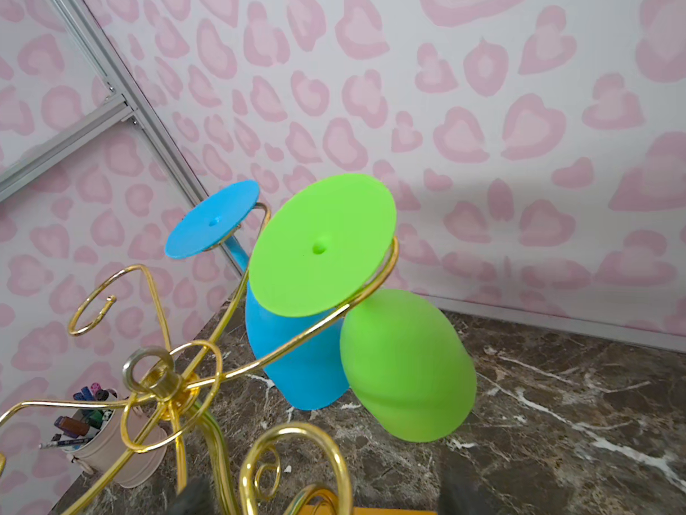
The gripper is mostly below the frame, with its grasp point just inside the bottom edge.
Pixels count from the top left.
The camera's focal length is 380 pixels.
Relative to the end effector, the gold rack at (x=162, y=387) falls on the left.
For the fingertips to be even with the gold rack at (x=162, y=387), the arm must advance 8 cm.
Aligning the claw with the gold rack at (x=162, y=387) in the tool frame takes 7 cm to the left and 3 cm down.
